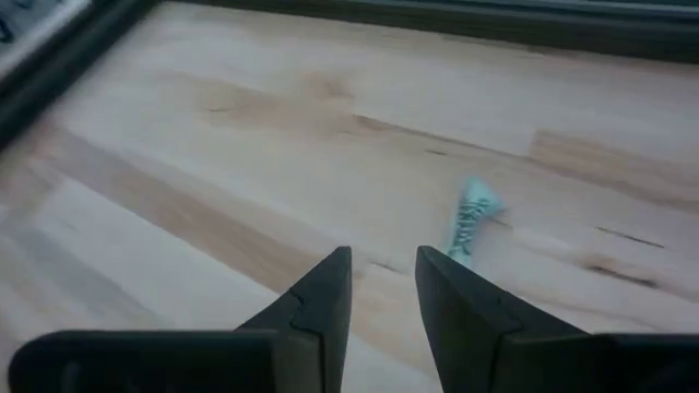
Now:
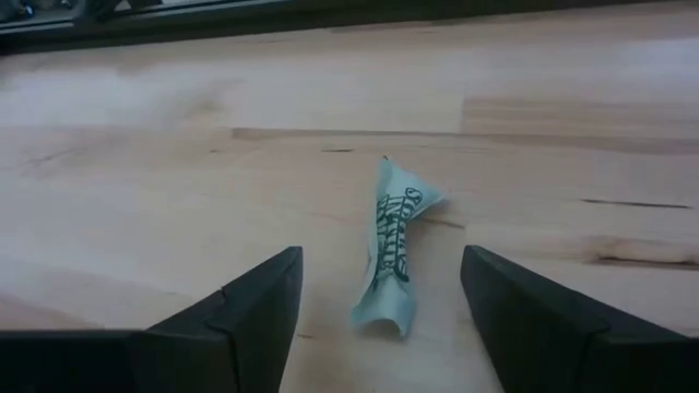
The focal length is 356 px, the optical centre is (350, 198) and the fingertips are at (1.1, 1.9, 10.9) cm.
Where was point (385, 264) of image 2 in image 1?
[458, 243]
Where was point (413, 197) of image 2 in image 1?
[484, 204]
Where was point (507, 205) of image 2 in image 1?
[545, 220]
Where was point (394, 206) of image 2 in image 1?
[470, 209]
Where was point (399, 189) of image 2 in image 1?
[475, 197]
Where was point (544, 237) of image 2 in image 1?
[562, 246]
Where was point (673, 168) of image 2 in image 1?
[666, 220]
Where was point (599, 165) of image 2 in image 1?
[617, 206]
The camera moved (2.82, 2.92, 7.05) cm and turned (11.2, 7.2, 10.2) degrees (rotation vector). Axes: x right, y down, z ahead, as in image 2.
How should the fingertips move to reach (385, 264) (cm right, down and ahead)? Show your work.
In image 1: (458, 243)
Lens distortion: small
Without the rotation = (458, 243) rotated by (-11.2, -7.2, -10.2) degrees = (426, 297)
Shift in x = 426 - 385 = 41 px
Pixels from centre = 426 - 350 = 76 px
Depth = (focal length * move right - pixels from centre * move ahead) / shift = (356 * 2.82 - 76 * 7.05) / 41 = (1003.92 - 535.8) / 41 = 468.12 / 41 = 11.4 cm
Right of the camera = (x - centre x) * depth / focal length = (385 - 350) * 11.4 / 356 = 1.1 cm
Down from the camera = (y - centre y) * depth / focal length = (264 - 198) * 11.4 / 356 = 2.1 cm
From the fingertips = (right, down, depth) - fingertips = (1.1, 2.1, 11.4) - (1.1, 1.9, 10.9) = (0.0, 0.2, 0.5) cm
Would closing now pinch that exact spot? yes
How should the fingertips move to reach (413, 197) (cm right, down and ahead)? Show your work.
In image 1: (484, 204)
Lens distortion: small
Without the rotation = (484, 204) rotated by (-11.2, -7.2, -10.2) degrees = (442, 253)
Shift in y = 253 - 197 = 56 px
Pixels from centre = 253 - 198 = 55 px
Depth = (focal length * move down - pixels from centre * move ahead) / shift = (356 * 2.92 - 55 * 7.05) / 56 = (1039.52 - 387.75) / 56 = 651.77 / 56 = 11.6 cm
Right of the camera = (x - centre x) * depth / focal length = (413 - 350) * 11.6 / 356 = 2.1 cm
Down from the camera = (y - centre y) * depth / focal length = (197 - 198) * 11.6 / 356 = 0.0 cm
From the fingertips = (right, down, depth) - fingertips = (2.1, 0.0, 11.6) - (1.1, 1.9, 10.9) = (1.0, -1.9, 0.7) cm
Would closing now pinch that exact spot? maybe
